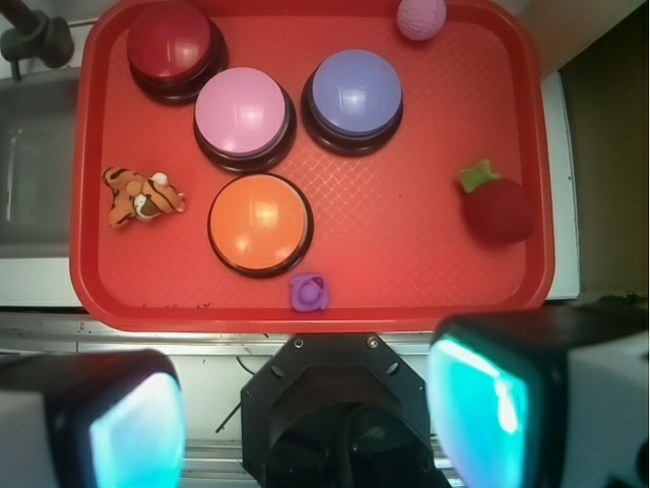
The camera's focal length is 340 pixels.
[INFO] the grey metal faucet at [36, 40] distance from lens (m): 0.269
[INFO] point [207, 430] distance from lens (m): 0.277
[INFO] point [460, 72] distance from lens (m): 0.295
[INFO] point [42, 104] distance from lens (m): 0.293
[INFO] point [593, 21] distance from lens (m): 0.226
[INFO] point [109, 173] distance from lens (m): 0.240
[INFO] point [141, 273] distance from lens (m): 0.282
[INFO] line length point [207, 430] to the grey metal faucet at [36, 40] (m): 0.379
